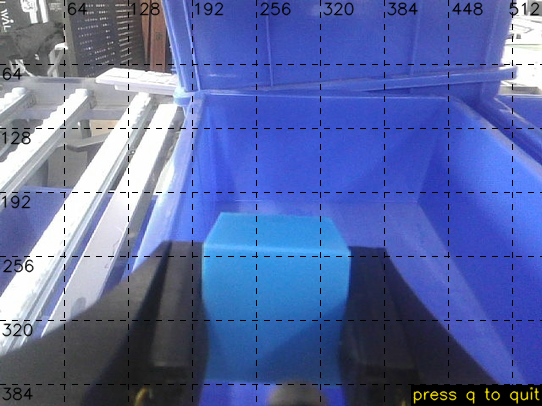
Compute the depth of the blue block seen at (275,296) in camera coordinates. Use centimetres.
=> 9.8
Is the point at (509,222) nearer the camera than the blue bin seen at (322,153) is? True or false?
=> True
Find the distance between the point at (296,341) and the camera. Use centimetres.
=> 10.1
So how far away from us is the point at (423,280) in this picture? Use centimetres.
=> 49.3
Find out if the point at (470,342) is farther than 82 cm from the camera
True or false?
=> False
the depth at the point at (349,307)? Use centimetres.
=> 9.3
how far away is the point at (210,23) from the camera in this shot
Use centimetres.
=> 52.3
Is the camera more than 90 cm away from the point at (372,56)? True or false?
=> False
